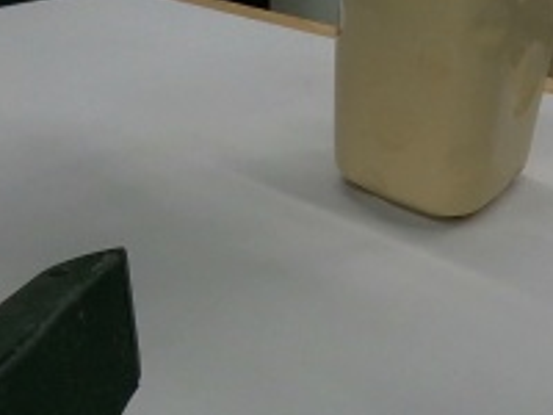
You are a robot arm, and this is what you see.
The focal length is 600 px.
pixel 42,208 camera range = 0.298 m
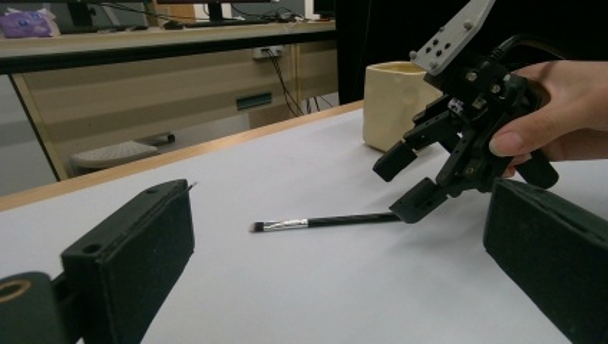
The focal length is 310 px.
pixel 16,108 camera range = 1.081 m
